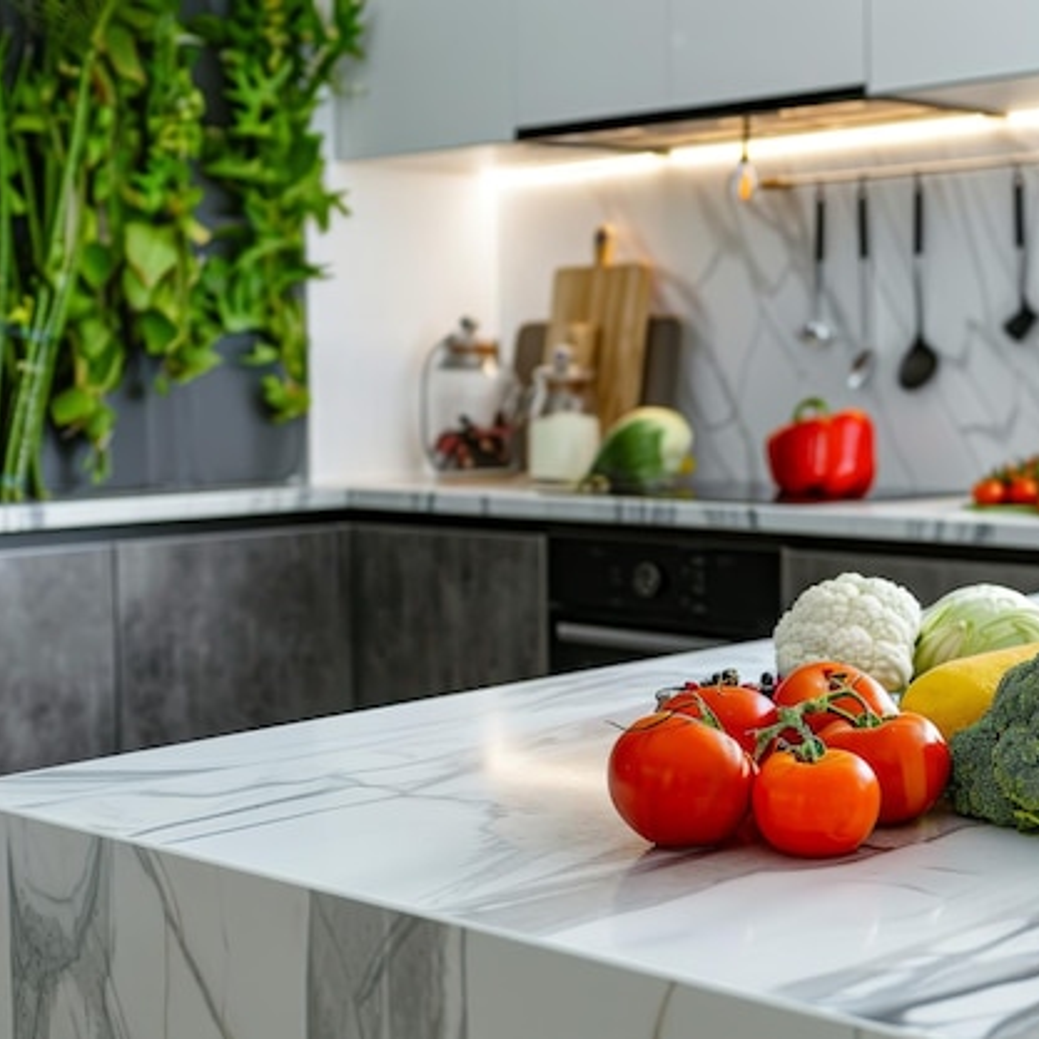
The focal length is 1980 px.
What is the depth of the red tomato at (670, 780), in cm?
120.0
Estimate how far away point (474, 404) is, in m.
4.65
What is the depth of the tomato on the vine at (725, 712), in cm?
132.1
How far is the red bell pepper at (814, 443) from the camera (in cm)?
379.1
